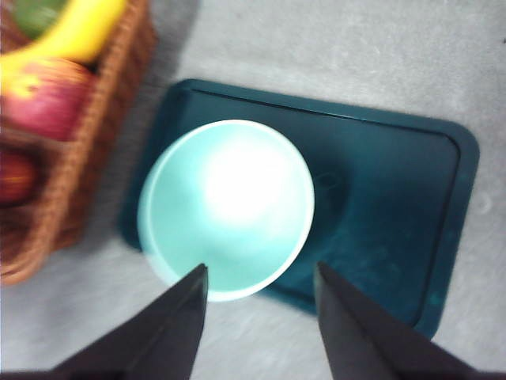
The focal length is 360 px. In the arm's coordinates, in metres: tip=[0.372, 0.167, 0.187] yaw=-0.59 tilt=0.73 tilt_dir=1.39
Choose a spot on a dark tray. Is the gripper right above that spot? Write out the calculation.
Dark tray: at (392, 173)
Going straight down, the gripper lands at: (328, 285)
Gap right in the picture ≈ 0.052 m
Gap up in the picture ≈ 0.082 m
Picture right, in the arm's axes = (cos(yaw), sin(yaw)) = (cos(-0.59), sin(-0.59)) = (0.831, -0.556)
Picture up, in the arm's axes = (-sin(yaw), cos(yaw)) = (0.556, 0.831)
Move = gap right × picture right + gap up × picture up = 0.052 × (0.831, -0.556) + 0.082 × (0.556, 0.831) = (0.089, 0.039) m
Target = tip + move = (0.372, 0.167) + (0.089, 0.039) = (0.461, 0.206) m
Distance to move = √(0.089² + 0.039²) = 0.097 m
Lined up (within 0.02 m)? 0.097 ≥ 0.02, so no
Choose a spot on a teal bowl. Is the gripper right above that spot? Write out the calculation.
Teal bowl: at (227, 201)
Going straight down, the gripper lands at: (328, 285)
Gap right in the picture ≈ -0.079 m
Gap up in the picture ≈ 0.068 m
Picture right, in the arm's axes = (cos(yaw), sin(yaw)) = (cos(-0.59), sin(-0.59)) = (0.831, -0.556)
Picture up, in the arm's axes = (-sin(yaw), cos(yaw)) = (0.556, 0.831)
Move = gap right × picture right + gap up × picture up = -0.079 × (0.831, -0.556) + 0.068 × (0.556, 0.831) = (-0.028, 0.100) m
Target = tip + move = (0.372, 0.167) + (-0.028, 0.100) = (0.344, 0.267) m
Distance to move = √((-0.028)² + 0.100²) = 0.104 m
Lined up (within 0.02 m)? 0.104 ≥ 0.02, so no
